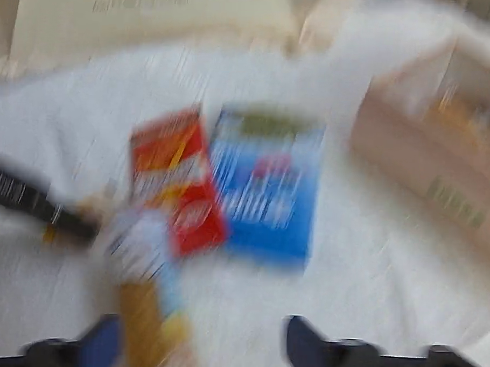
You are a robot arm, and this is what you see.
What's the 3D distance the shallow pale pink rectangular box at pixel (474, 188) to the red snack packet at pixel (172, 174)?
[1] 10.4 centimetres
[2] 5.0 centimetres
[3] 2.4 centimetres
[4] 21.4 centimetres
4
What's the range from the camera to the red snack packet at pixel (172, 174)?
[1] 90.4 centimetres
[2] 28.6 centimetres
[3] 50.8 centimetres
2
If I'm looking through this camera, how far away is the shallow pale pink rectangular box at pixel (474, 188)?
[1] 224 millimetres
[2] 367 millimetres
1
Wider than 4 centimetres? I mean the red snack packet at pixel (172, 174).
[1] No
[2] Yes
2
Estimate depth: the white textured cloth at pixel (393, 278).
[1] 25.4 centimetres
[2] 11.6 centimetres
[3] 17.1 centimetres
1
